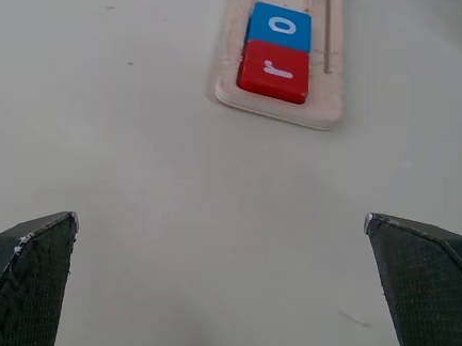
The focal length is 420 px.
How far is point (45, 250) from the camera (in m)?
0.080
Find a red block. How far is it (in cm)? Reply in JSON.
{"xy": [273, 71], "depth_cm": 19.1}
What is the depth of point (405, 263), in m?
0.084
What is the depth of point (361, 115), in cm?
19.9
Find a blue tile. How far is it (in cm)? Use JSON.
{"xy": [281, 26], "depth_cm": 21.0}
